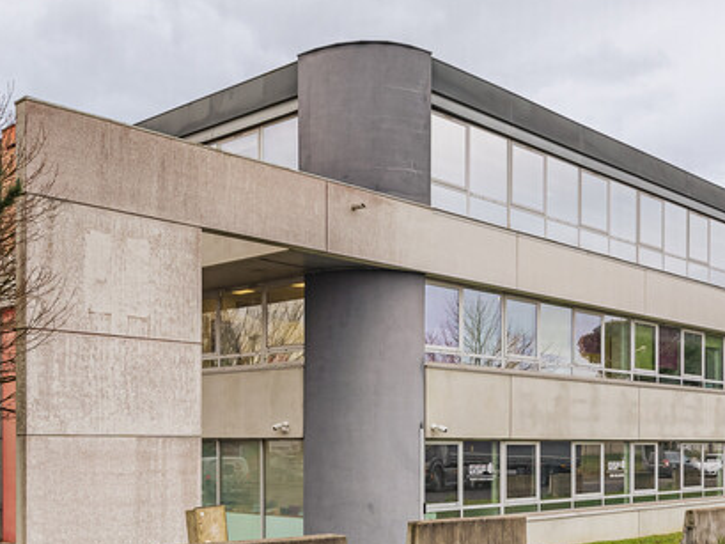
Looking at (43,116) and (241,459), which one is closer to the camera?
(43,116)

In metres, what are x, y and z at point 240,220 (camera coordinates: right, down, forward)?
(-1.79, -0.75, 14.84)

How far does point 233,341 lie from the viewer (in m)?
19.4

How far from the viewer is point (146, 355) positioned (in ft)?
43.8

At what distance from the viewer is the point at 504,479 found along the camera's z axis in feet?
61.8

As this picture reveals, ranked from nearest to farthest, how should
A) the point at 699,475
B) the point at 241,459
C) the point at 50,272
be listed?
the point at 50,272, the point at 241,459, the point at 699,475

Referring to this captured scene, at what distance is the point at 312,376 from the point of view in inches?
687

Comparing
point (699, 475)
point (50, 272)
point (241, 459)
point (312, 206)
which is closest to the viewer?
point (50, 272)

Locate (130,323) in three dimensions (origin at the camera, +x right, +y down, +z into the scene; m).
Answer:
(-3.04, 0.68, 13.21)

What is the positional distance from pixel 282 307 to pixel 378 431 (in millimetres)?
3133

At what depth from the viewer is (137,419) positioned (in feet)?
43.0

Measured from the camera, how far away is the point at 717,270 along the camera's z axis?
26.4 meters

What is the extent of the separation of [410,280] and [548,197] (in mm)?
4690

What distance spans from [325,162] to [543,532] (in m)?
8.22

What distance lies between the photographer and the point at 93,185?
42.6 ft

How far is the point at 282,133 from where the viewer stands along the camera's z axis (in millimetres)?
18336

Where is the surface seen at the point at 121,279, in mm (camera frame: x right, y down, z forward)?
(-3141, 96, 13178)

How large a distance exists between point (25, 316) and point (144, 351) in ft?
5.24

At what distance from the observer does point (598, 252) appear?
71.1ft

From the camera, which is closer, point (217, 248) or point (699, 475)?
point (217, 248)

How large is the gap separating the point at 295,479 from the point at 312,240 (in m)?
4.59

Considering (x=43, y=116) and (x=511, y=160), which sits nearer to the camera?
(x=43, y=116)

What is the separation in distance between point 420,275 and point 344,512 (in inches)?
168
